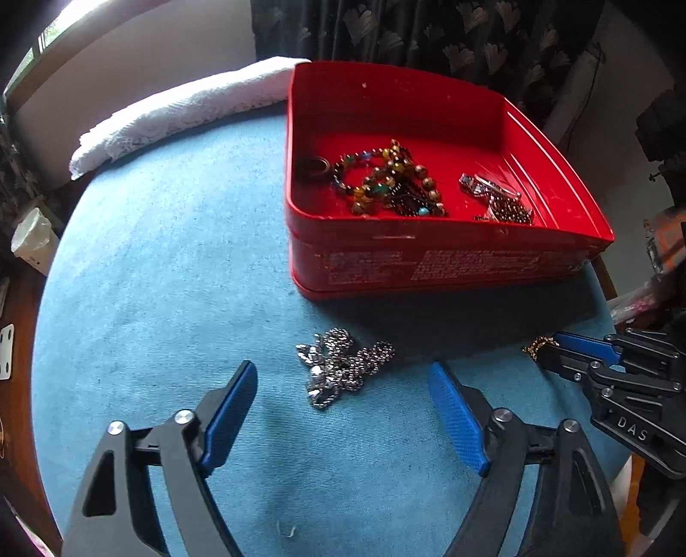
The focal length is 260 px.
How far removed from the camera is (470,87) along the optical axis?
209 mm

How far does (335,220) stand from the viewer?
0.090 metres

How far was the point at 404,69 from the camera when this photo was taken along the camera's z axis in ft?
0.649

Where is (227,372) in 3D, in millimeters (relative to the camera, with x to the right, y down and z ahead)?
(-62, 43, 127)

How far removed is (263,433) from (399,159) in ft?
0.641

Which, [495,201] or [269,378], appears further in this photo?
[495,201]

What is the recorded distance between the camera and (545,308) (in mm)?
162

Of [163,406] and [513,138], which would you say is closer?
[163,406]

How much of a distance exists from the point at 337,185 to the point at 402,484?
19.7 centimetres

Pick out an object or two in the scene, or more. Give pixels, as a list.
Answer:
- silver necklace (341,371)
- beaded bracelet (386,180)
- folded white lace cloth (180,116)

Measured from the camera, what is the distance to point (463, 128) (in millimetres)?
261

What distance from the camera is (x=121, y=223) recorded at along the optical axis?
0.534 ft

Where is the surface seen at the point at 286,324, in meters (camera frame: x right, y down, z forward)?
(-0.031, 0.018, 0.142)

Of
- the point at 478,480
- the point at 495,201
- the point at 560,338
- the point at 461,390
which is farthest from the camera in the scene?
the point at 495,201

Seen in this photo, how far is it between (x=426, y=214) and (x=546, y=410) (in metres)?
0.164

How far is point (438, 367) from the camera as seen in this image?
0.106 metres

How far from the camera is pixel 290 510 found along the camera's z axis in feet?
0.318

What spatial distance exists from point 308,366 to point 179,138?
28.5 centimetres
